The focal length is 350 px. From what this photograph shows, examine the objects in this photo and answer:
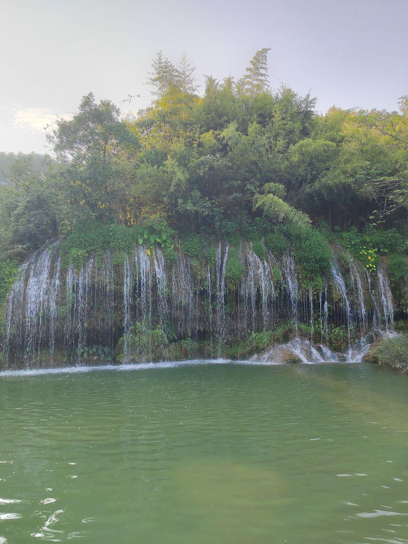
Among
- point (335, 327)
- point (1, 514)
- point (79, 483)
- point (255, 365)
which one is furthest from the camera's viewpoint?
point (335, 327)

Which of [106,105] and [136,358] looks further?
[106,105]

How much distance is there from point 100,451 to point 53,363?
999 cm

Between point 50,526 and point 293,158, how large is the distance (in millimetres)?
16728

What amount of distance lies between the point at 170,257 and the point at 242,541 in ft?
42.6

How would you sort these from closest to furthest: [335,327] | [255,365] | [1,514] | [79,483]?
[1,514]
[79,483]
[255,365]
[335,327]

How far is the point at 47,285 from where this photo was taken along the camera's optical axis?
13863 mm

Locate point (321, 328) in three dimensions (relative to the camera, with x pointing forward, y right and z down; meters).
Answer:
(14.52, 4.94, 2.36)

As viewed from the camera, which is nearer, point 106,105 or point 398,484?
point 398,484

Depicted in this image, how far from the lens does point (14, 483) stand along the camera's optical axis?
12.4 feet

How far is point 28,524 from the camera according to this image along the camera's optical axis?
9.75 ft

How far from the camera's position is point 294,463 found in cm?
409

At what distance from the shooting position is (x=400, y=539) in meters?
2.63

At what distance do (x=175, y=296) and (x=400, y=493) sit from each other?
11.9 m

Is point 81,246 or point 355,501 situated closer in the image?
point 355,501

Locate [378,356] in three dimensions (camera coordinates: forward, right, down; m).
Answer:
(11.98, 6.07, 2.96)

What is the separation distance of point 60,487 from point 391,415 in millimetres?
5376

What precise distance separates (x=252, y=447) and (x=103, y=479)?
1.95m

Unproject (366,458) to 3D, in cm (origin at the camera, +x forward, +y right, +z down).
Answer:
(422, 201, 230)

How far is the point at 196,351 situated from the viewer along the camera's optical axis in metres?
14.7

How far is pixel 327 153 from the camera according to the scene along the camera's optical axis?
17121 millimetres

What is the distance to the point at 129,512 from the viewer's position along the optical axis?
124 inches

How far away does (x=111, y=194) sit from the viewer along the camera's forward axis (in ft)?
55.1
